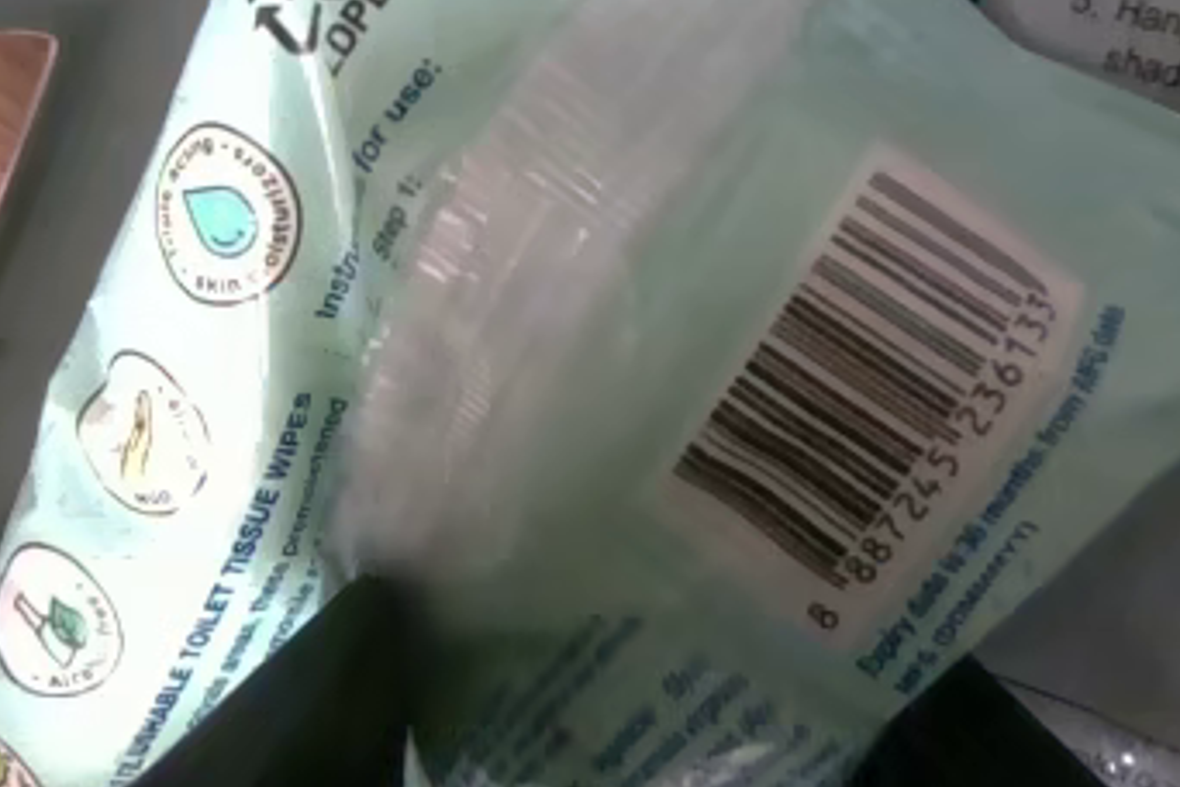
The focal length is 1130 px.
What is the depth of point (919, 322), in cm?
7.0
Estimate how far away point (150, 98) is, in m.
0.10
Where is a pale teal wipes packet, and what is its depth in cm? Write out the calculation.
Position in the image: (850, 291)
Edges: (527, 66), (995, 620)
Apparent size = √((995 - 527)² + (620 - 66)²) = 725 px
Physical size ≈ 4.7 cm
Distance from the camera = focal length × physical size / apparent size = 1130 × 4.7 / 725 = 7.3 cm
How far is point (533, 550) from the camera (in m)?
0.08
